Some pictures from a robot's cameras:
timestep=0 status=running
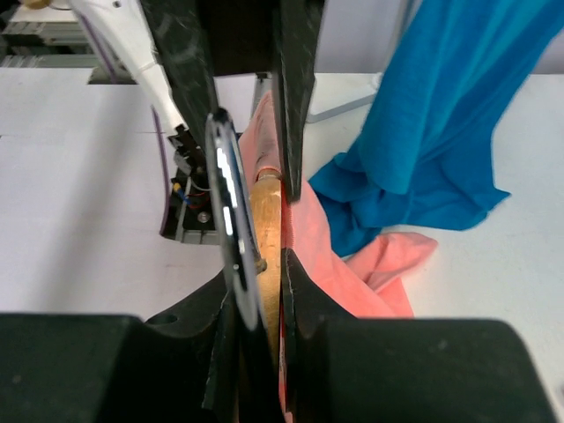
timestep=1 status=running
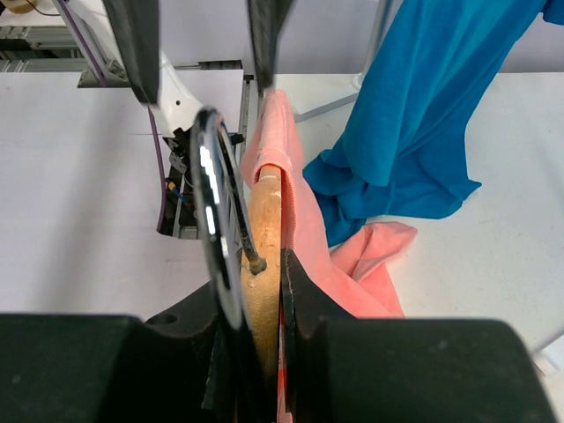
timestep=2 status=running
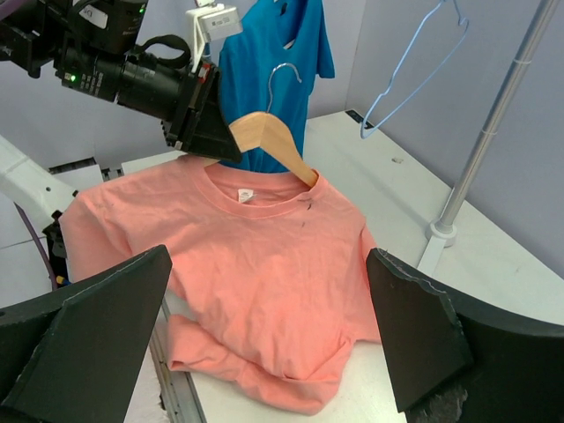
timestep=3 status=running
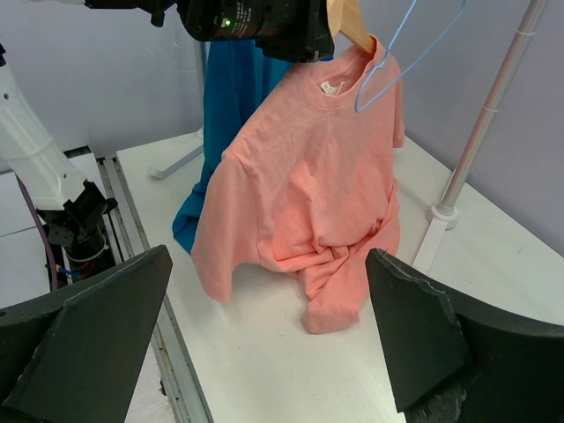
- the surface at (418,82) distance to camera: 85.5 cm
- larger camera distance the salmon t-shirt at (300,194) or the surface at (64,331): the salmon t-shirt at (300,194)
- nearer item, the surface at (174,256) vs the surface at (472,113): the surface at (174,256)
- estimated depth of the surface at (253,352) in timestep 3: 51.3 cm
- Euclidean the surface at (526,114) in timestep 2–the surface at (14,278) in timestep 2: 99.5 cm
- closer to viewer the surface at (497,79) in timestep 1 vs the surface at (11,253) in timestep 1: the surface at (11,253) in timestep 1
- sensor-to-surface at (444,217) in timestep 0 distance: 54.4 cm
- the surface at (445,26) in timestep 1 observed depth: 32.1 cm
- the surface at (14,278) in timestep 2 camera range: 60.3 cm
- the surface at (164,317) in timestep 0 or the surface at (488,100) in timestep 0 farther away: the surface at (488,100) in timestep 0
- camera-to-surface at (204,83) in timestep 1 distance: 76.0 cm
